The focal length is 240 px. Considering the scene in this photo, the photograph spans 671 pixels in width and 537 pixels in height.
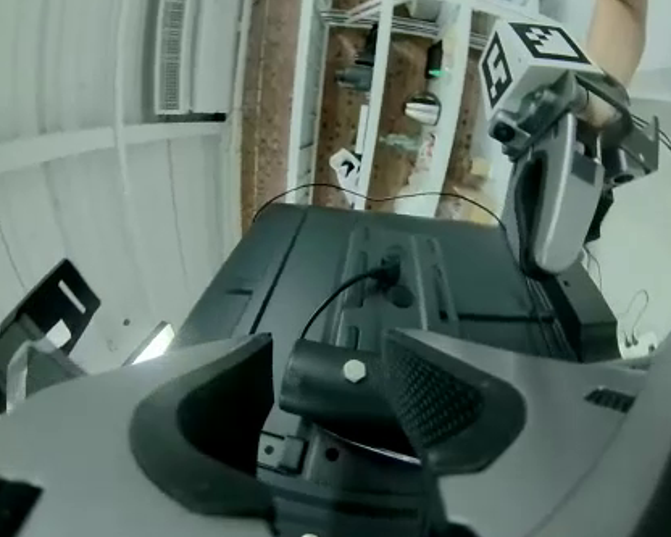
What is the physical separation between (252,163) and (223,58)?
903 millimetres

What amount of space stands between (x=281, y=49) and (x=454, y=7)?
4.231 ft

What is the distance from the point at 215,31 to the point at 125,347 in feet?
7.711

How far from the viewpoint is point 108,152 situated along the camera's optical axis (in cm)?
93.6

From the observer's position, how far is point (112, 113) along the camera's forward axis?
85.4cm

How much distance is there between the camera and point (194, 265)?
217.2 cm

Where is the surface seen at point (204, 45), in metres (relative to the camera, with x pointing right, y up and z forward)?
(-0.838, 1.370, 0.997)

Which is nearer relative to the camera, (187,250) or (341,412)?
(341,412)

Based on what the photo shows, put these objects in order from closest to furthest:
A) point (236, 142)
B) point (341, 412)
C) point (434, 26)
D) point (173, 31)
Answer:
point (341, 412) → point (173, 31) → point (434, 26) → point (236, 142)

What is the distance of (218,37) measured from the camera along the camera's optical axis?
1.073 metres

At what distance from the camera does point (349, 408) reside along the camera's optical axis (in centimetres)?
14.2

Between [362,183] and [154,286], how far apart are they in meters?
1.781

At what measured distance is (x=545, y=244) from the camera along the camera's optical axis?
0.120 meters

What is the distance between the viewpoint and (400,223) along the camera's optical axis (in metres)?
0.510

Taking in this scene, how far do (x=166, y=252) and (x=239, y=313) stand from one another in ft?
6.146

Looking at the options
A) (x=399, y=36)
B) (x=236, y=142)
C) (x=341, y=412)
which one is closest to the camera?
(x=341, y=412)

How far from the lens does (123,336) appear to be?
1.420 meters

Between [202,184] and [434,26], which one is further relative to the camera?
[202,184]

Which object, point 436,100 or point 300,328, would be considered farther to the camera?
point 436,100

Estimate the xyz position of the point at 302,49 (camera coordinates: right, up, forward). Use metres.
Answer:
(-0.162, 1.127, 0.929)

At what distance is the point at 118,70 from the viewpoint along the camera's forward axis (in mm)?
638

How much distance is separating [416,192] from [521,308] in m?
1.219

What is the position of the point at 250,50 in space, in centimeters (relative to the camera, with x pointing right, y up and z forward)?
(-67.5, 171.0, 137.4)
